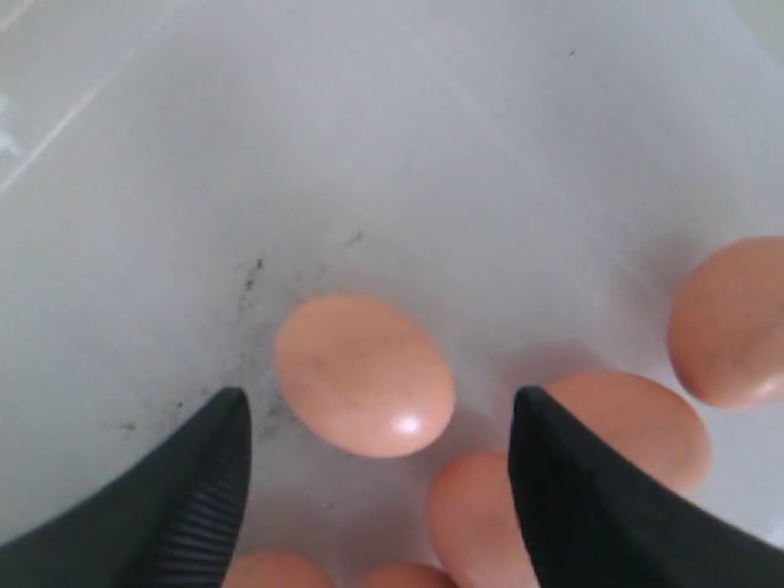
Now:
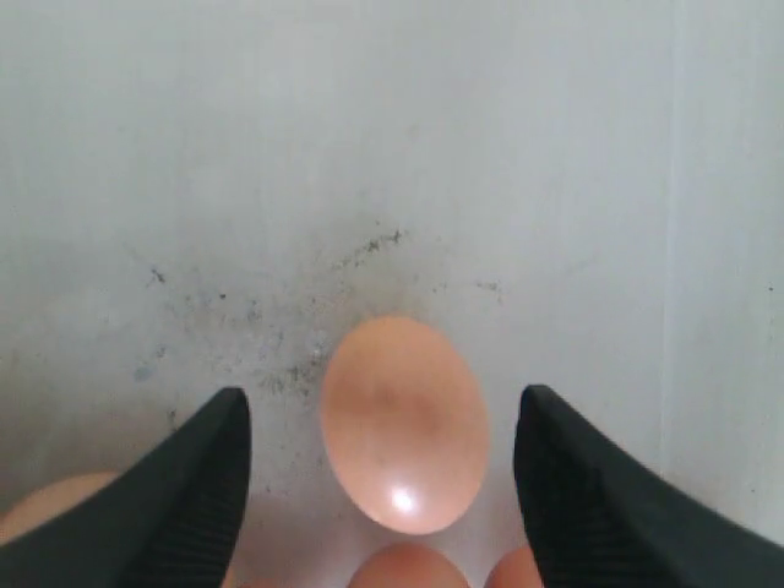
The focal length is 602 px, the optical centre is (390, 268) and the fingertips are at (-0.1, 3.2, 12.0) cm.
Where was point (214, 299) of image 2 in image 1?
[176, 409]
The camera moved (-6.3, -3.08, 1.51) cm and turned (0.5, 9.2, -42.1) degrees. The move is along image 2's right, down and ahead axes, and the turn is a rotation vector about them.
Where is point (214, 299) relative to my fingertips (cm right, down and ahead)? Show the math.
In image 1: (176, 409)
Lens distortion: small
With the camera's turn undone = (176, 409) rotated by (-0.5, -9.2, 42.1) degrees = (21, 195)
Parallax in x = 21 - 214 = -193 px
Pixels from centre = 21 - 390 = -369 px
Depth = (focal length * move right - pixels from centre * move ahead) / parallax = (602 * (-6.3) - (-369) * 1.51) / (-193) = (-3792.6 - (-557.19)) / (-193) = -3235.41 / (-193) = 16.8 cm
Right of the camera = (x - centre x) * depth / focal length = (214 - 390) * 16.8 / 602 = -4.9 cm
Down from the camera = (y - centre y) * depth / focal length = (299 - 268) * 16.8 / 602 = 0.9 cm
From the fingertips = (right, down, depth) - fingertips = (-4.9, 0.9, 16.8) - (-0.1, 3.2, 12.0) = (-4.8, -2.3, 4.8) cm
If I closed now, would that point be between the fingertips? no
